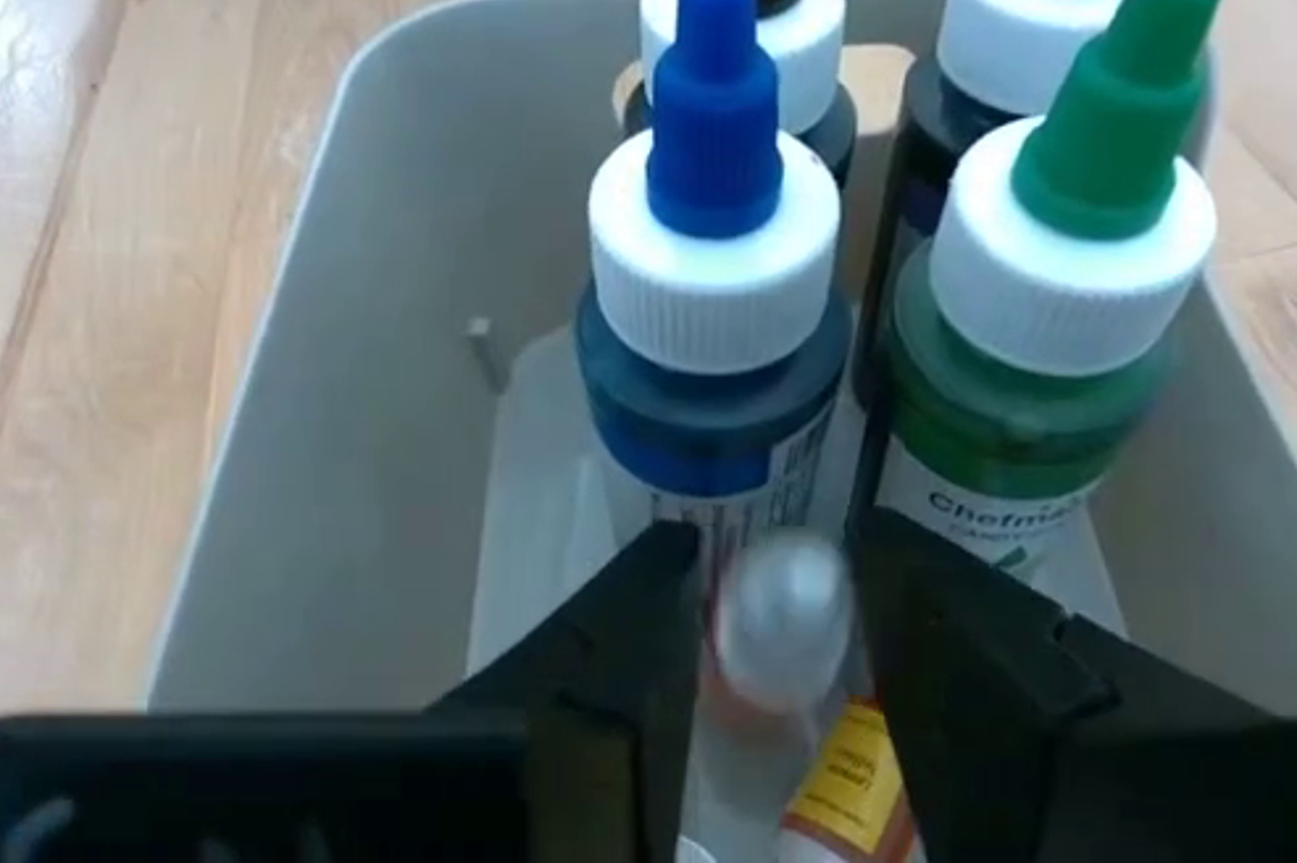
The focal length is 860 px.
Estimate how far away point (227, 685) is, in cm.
9.2
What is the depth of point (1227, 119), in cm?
24.6
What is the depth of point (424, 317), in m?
0.154
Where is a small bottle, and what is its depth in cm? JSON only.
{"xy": [1048, 280], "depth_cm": 8.4}
